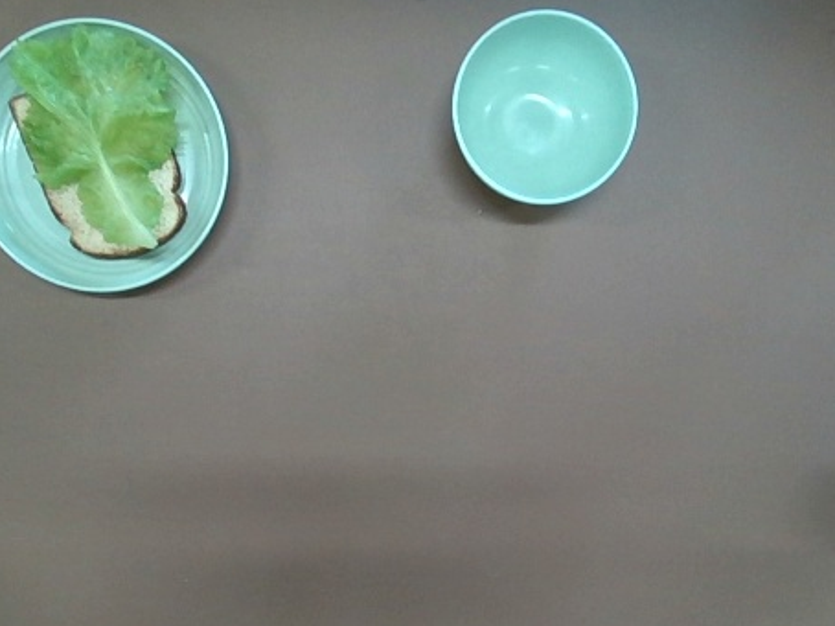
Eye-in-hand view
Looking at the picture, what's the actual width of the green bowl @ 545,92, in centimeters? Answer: Side to side, the width of the green bowl @ 545,92 is about 13.4 cm.
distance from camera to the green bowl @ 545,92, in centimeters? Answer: The distance between the lens and the green bowl @ 545,92 is 54.3 cm.
